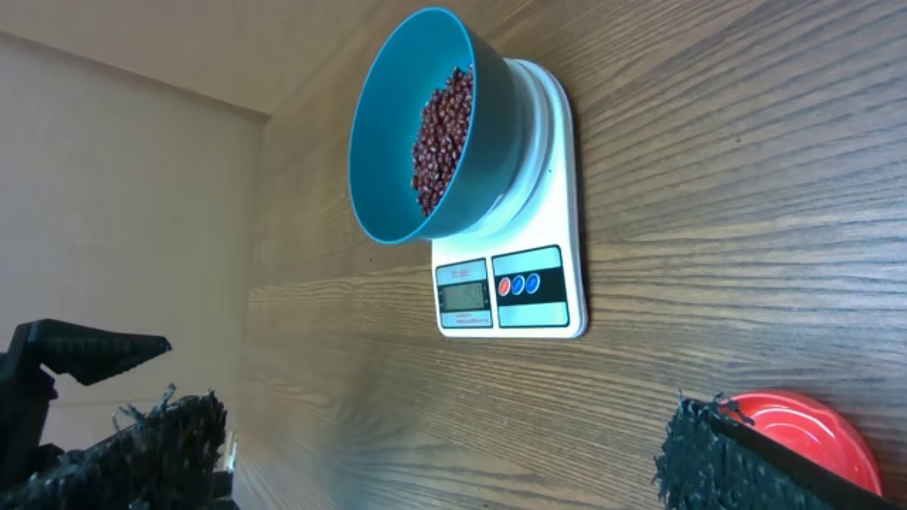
Give the along-axis distance from the fingertip plane to the bright blue bowl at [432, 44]. Answer in a sentence. In the gripper's forward direction, the gap from the tips to the bright blue bowl measures 313 mm.
right shift needed to reach the white scale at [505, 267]? yes
State the up/down offset of the bright blue bowl from the gripper's pointing line in the gripper frame. Answer in a sentence. In the gripper's frame, the bright blue bowl's up/down displacement from the approach line is 71 mm up.
Where's the bright blue bowl relative to the claw, left or right? Answer in a sentence. Horizontally, the bright blue bowl is offset from the gripper to the left.
What's the along-axis gap between the gripper tips and the white scale? Answer in a sentence. The gripper's remaining advance to be level with the white scale is 241 mm.
